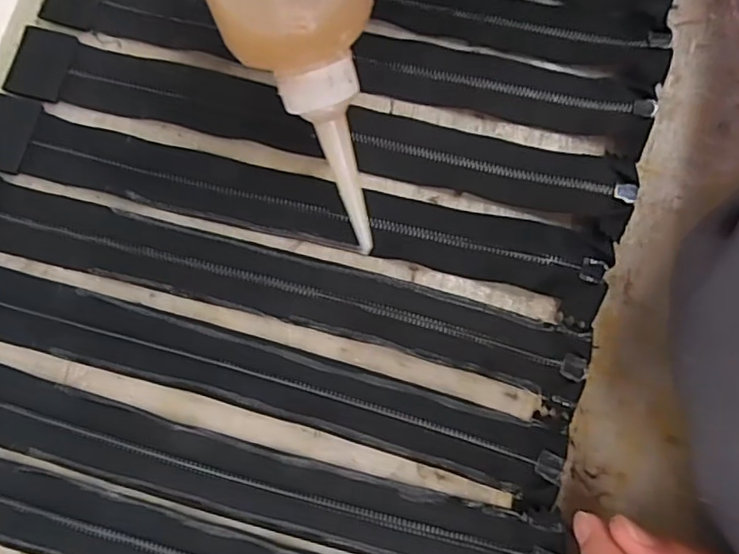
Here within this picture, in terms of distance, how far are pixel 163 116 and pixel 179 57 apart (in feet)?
0.106

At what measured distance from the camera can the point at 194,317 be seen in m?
0.259

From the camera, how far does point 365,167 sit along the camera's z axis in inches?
10.95

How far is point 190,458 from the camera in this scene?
9.62 inches

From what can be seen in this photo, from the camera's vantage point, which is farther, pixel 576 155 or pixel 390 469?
pixel 576 155

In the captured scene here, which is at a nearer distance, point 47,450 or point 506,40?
point 47,450

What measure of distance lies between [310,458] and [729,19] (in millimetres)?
291

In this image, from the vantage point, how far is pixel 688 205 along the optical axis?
0.919 feet

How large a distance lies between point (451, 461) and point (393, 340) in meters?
0.056

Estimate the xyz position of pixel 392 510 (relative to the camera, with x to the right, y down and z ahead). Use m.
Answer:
(0.010, 0.097, 0.244)

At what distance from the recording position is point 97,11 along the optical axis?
0.289 metres

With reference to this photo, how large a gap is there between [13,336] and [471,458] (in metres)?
0.204

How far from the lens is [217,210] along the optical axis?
10.60 inches

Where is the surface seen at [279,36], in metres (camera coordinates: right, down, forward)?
(-0.031, -0.081, 0.200)

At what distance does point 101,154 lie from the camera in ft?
0.890

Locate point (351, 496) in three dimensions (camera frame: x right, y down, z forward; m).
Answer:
(-0.008, 0.092, 0.245)

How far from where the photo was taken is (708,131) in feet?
0.945

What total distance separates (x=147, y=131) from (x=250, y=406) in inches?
5.42

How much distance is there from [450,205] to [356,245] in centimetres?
4.8

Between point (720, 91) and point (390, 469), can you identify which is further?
point (720, 91)

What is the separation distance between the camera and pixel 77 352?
0.826 feet
